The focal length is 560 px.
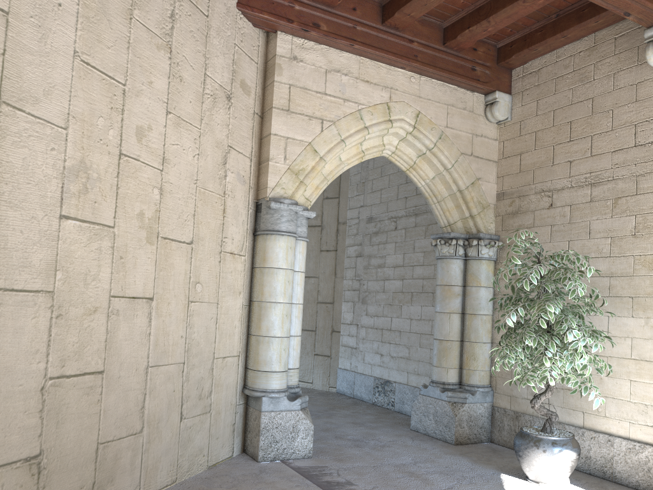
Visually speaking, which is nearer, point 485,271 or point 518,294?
point 518,294

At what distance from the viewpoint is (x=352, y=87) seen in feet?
13.8

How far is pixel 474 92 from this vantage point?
480 cm

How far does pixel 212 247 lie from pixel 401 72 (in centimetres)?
214

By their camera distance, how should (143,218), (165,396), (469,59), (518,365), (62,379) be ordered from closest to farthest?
(62,379) → (143,218) → (165,396) → (518,365) → (469,59)

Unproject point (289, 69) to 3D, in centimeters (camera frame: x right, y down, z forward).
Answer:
(-26, -142, 396)

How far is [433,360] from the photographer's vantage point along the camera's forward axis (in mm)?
4852

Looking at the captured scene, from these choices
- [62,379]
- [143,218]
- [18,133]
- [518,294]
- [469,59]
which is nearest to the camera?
[18,133]

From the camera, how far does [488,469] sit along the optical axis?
3.86 m

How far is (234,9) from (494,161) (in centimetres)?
251

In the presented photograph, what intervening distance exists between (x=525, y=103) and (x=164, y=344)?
350 centimetres

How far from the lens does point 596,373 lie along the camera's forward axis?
154 inches

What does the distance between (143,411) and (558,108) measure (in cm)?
369

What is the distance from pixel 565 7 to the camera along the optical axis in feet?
13.6

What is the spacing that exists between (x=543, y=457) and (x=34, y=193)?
3.15 meters

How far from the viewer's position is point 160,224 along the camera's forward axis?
2975mm

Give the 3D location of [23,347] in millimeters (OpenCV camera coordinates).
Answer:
(-1174, 295, 2192)

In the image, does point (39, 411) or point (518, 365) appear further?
point (518, 365)

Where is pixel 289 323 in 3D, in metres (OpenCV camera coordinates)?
(-0.25, 0.36, 3.89)

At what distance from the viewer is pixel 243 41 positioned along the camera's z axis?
12.3ft

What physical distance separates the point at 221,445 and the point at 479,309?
2.36 metres

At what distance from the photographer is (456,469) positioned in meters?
3.83

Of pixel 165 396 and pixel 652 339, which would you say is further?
pixel 652 339
